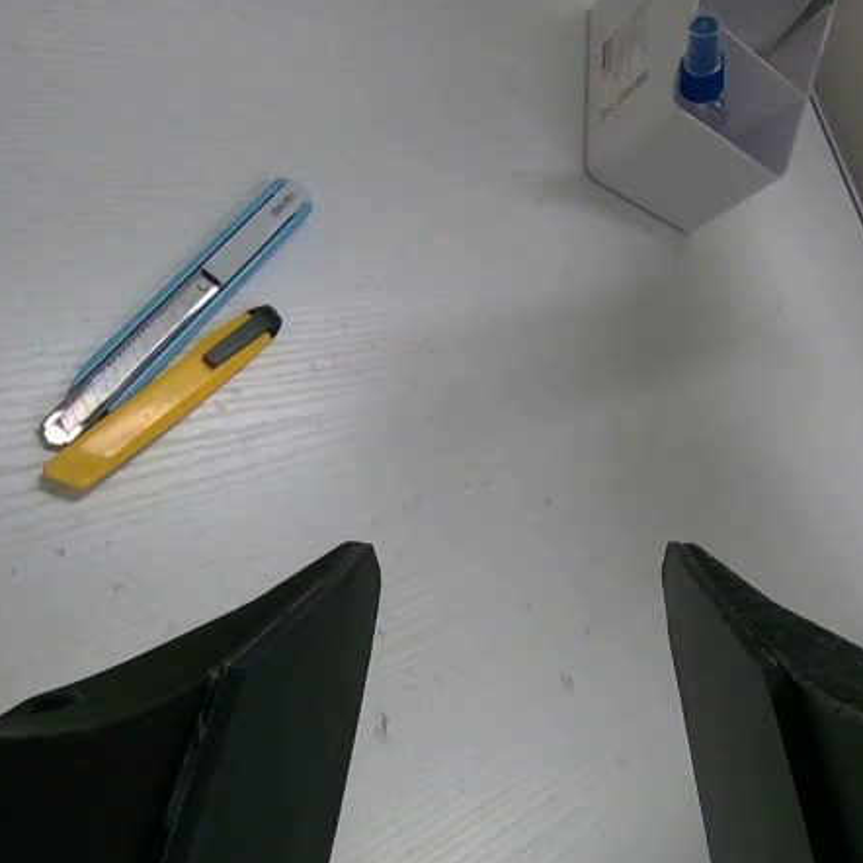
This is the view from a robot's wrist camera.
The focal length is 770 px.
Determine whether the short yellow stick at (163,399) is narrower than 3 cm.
Yes
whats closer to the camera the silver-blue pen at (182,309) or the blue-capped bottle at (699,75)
The silver-blue pen
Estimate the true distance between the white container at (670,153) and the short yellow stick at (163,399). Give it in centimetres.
29.9 cm
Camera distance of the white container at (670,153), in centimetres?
42.3 cm
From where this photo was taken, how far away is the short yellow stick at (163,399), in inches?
10.3 in
